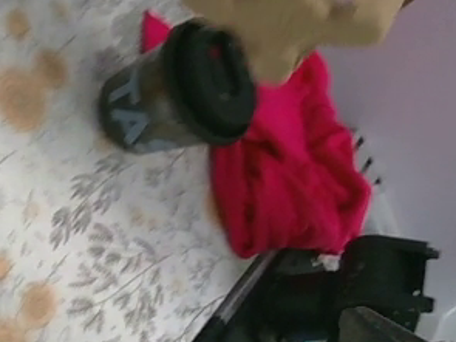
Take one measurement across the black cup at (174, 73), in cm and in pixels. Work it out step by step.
Physical size ≈ 7.8 cm
Opposite edges: (170, 33), (182, 147)
Size in the image = sqrt((182 - 170)^2 + (147 - 33)^2) = 115 px
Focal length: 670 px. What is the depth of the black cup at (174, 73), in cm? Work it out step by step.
Distance = focal length * physical size / size in the image = 670 * 7.8 / 115 = 45.4 cm
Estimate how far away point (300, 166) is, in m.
0.62
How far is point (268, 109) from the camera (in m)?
0.61
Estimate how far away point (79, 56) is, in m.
0.51
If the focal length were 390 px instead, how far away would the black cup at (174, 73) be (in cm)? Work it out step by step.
Distance = focal length * physical size / size in the image = 390 * 7.8 / 115 = 26.5 cm
